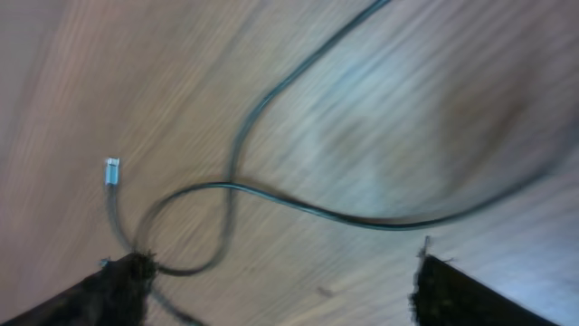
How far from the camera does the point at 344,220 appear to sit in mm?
230

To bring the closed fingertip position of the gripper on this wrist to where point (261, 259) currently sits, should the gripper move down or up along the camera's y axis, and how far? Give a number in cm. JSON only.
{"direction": "down", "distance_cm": 5.4}

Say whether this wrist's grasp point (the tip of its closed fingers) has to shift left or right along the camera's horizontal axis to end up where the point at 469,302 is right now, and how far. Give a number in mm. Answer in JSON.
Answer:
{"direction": "right", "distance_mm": 43}

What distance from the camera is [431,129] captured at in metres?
0.194

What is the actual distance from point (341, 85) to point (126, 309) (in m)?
0.180

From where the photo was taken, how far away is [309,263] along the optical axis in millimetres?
250

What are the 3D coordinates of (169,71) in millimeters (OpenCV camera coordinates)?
(-105, -81, 262)

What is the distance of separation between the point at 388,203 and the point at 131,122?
25.2 cm

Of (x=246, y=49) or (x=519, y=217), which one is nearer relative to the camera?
(x=519, y=217)

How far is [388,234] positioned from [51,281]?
470mm

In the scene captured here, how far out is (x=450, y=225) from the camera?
20.2 centimetres

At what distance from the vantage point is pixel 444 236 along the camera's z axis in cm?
20.5

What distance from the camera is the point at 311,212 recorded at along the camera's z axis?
0.239 metres

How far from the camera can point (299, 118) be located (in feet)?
0.740

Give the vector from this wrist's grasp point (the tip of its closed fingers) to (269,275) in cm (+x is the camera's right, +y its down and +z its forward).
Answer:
(-1.6, 7.0, 17.4)

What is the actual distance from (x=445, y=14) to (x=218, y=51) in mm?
165

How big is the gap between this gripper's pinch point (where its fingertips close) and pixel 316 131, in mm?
142

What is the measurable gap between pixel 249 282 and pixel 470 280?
238 millimetres

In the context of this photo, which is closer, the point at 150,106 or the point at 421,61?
the point at 421,61

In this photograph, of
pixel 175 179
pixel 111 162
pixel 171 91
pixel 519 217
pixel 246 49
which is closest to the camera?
pixel 519 217

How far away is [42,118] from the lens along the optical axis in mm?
345

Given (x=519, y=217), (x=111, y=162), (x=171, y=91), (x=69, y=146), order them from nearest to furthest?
1. (x=519, y=217)
2. (x=171, y=91)
3. (x=111, y=162)
4. (x=69, y=146)

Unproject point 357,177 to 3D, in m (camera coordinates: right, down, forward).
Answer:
(0.053, 0.012, 0.219)

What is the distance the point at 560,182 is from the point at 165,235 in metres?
0.328

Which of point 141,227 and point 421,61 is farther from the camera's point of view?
point 141,227

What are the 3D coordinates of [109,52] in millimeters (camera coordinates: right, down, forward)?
(-173, -107, 284)

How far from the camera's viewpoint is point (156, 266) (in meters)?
0.323
